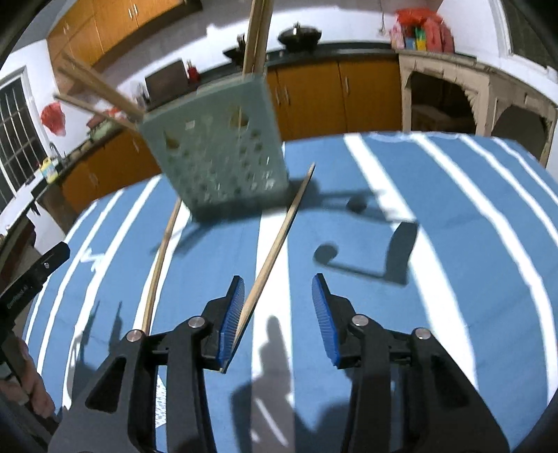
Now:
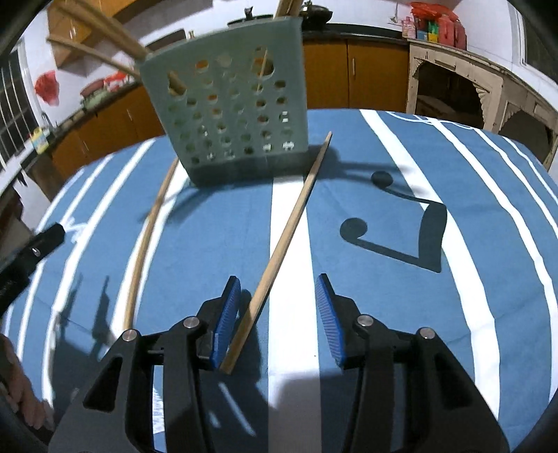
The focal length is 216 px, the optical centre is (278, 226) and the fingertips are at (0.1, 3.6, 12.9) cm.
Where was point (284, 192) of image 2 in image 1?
[269, 224]
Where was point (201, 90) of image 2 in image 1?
[192, 144]
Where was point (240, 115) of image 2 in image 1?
[226, 162]
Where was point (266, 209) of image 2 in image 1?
[254, 240]
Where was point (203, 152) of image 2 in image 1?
[201, 195]
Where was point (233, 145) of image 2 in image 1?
[224, 187]
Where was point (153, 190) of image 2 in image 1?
[162, 225]
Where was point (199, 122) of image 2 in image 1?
[194, 170]
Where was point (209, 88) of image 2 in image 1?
[198, 142]
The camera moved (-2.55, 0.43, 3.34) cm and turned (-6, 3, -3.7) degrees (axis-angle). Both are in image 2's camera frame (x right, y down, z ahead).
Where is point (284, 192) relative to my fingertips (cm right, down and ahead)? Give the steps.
In image 1: (269, 224)
Lens distortion: small
With the camera's turn undone = (269, 224) rotated by (6, -3, 3.7) degrees = (258, 200)
Shift in x = 258 - 284 = -26 px
Pixels from centre = 258 - 278 = -20 px
Depth = (focal length * move right - pixels from centre * move ahead) / shift = (216 * (-2.55) - (-20) * 3.34) / (-26) = (-550.8 - (-66.8)) / (-26) = -484 / (-26) = 18.6 cm
Right of the camera = (x - centre x) * depth / focal length = (284 - 278) * 18.6 / 216 = 0.5 cm
Down from the camera = (y - centre y) * depth / focal length = (192 - 226) * 18.6 / 216 = -2.9 cm
From the fingertips = (right, down, depth) - fingertips = (0.5, -2.9, 18.6) - (0.1, 3.6, 12.9) = (0.4, -6.5, 5.7) cm
Between the fingers? no
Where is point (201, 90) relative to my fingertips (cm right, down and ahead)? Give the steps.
In image 1: (192, 144)
Lens distortion: too large to triangulate
Depth: about 13.6 cm
Right of the camera: about -6.1 cm
Down from the camera: about -10.6 cm
From the fingertips = (right, down, depth) - fingertips = (-6.1, -10.6, 13.6) - (0.1, 3.6, 12.9) = (-6.2, -14.2, 0.7) cm
Between the fingers? no
